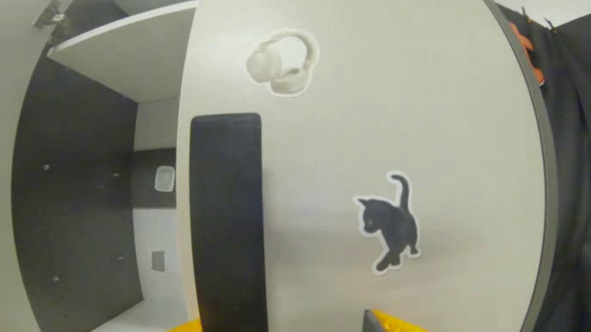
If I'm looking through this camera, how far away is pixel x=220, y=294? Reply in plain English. The depth is 4.0 inches.
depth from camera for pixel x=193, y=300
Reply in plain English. I'd say 5.0 inches.
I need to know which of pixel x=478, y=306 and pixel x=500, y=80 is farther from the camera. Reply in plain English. Pixel x=500, y=80 is farther.
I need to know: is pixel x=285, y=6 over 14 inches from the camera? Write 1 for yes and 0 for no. 0
